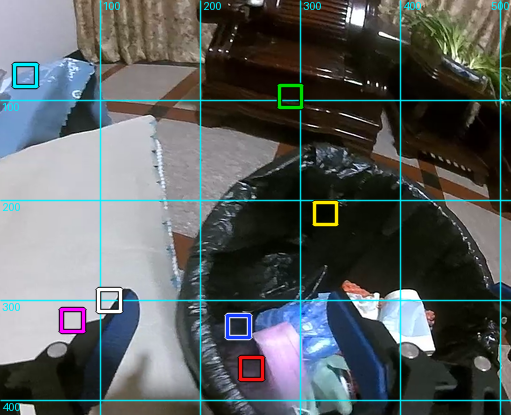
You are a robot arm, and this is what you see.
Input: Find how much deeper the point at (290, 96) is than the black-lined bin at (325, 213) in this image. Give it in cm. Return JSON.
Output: {"estimate_cm": 75.7}
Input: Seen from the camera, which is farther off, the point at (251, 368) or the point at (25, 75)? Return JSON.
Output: {"estimate": "point at (25, 75)"}
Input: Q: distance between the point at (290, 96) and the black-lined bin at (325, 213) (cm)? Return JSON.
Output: {"estimate_cm": 88.8}
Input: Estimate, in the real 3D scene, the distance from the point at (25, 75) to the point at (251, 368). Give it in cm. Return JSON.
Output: {"estimate_cm": 105.4}
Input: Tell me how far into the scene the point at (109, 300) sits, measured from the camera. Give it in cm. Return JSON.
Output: {"estimate_cm": 23.4}
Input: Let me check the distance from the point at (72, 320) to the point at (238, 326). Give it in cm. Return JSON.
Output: {"estimate_cm": 16.4}
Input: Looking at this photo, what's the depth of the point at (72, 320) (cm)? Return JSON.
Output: {"estimate_cm": 21.4}
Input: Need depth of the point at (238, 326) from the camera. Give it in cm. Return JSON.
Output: {"estimate_cm": 26.0}
